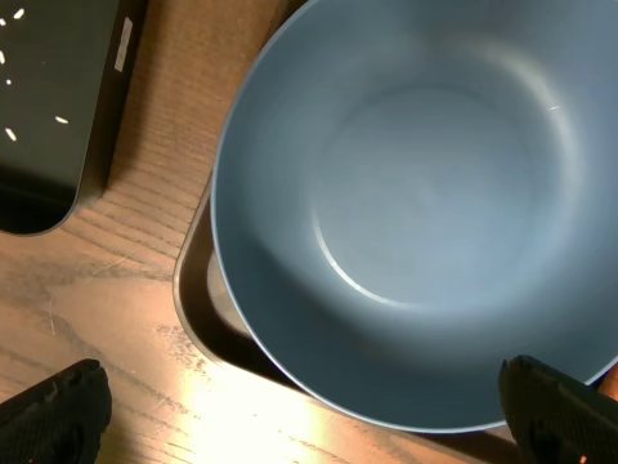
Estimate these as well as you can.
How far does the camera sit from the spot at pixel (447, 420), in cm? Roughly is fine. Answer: 19 centimeters
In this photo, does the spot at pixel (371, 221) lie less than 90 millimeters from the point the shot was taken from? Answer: no
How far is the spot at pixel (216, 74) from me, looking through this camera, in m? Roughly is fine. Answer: 0.21 meters
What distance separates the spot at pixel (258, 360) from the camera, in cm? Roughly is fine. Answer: 22 centimeters
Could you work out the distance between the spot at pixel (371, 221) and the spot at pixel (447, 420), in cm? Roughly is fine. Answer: 10 centimeters
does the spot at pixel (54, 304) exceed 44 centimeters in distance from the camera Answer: no
